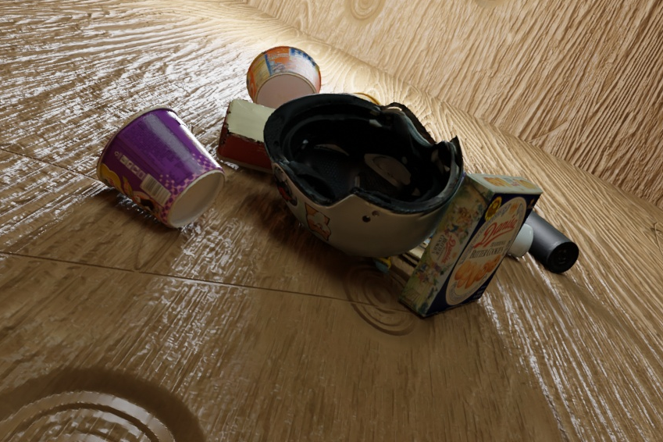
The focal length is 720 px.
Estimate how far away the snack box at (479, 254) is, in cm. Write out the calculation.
Endpoints: (507, 176), (427, 316)
Real size: about 20.8 cm
Size in pixels = sqrt((507 - 427)^2 + (316 - 176)^2) = 161 px
Depth = focal length * real size / size in pixels = 720 * 20.8 / 161 = 93.0 cm
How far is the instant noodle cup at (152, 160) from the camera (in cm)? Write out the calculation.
Endpoints: (117, 131), (211, 204)
Real size: about 13.0 cm
Size in pixels = sqrt((211 - 117)^2 + (204 - 131)^2) = 119 px
Depth = focal length * real size / size in pixels = 720 * 13.0 / 119 = 78.7 cm
